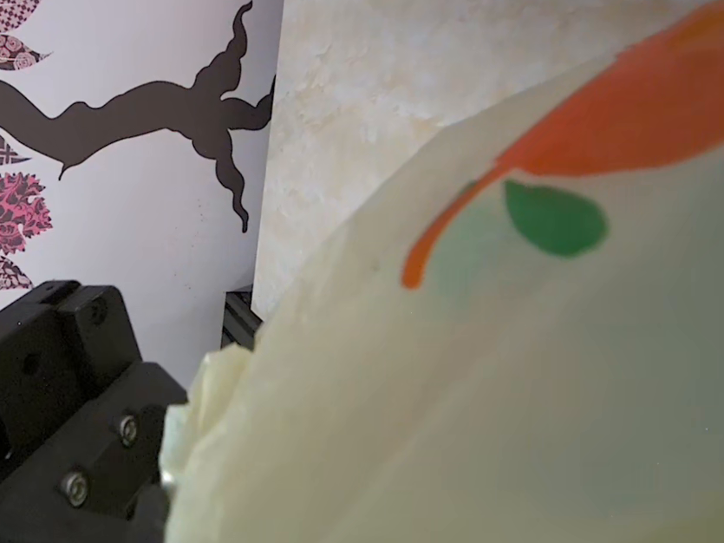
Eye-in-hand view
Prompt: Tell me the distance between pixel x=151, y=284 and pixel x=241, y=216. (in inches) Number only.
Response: 5.3

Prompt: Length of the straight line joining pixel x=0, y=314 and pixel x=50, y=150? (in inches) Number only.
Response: 18.5

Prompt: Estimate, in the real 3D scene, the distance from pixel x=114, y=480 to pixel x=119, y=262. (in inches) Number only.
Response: 21.0

